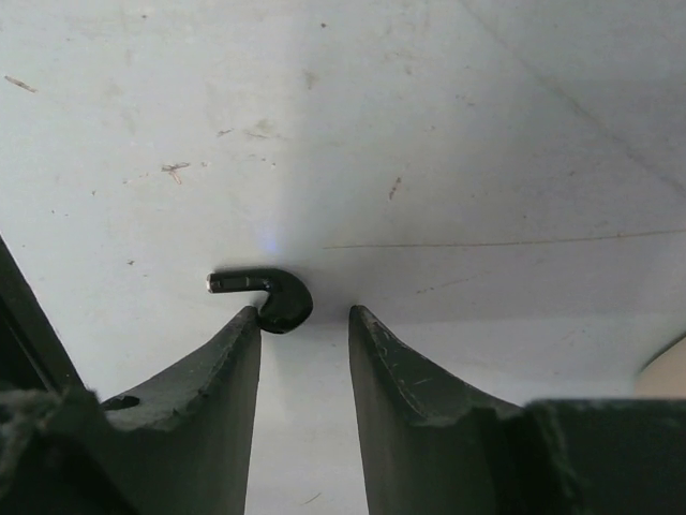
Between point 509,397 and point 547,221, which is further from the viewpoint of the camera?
point 509,397

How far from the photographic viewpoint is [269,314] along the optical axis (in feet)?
0.473

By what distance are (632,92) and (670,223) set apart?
0.145ft

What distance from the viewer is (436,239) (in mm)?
135

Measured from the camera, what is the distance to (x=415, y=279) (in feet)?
0.471

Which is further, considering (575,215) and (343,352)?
(343,352)

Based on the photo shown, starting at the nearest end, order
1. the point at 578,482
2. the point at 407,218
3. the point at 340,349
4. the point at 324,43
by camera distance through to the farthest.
1. the point at 578,482
2. the point at 324,43
3. the point at 407,218
4. the point at 340,349

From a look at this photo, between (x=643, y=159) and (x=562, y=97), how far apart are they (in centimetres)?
3.0

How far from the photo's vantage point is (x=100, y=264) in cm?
13.4

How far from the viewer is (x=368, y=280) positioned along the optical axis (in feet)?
0.469

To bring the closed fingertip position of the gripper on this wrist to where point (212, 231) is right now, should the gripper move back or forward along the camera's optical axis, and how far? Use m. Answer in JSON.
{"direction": "back", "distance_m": 0.020}

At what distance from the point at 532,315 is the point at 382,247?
0.058 m

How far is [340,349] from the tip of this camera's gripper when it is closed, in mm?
22

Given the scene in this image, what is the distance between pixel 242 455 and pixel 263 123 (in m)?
0.084

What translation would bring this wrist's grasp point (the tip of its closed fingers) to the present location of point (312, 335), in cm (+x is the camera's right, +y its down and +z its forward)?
(0.3, 0.8, 0.7)

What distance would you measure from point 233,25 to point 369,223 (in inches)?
2.40

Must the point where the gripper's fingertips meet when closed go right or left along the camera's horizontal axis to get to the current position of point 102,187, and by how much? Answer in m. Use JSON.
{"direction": "left", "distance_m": 0.052}

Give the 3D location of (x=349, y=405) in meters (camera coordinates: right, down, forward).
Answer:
(0.002, 0.057, 0.179)

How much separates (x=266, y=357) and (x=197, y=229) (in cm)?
5.6

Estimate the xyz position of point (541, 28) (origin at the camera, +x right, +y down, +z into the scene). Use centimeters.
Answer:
(4.3, -5.0, 10.3)

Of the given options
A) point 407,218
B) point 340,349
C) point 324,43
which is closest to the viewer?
point 324,43

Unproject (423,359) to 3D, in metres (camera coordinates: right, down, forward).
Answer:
(0.017, 0.022, 0.099)

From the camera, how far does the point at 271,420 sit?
18.3 cm

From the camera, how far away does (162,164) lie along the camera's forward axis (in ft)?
0.382

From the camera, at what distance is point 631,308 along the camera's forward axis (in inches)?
6.12

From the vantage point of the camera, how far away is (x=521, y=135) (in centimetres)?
11.8
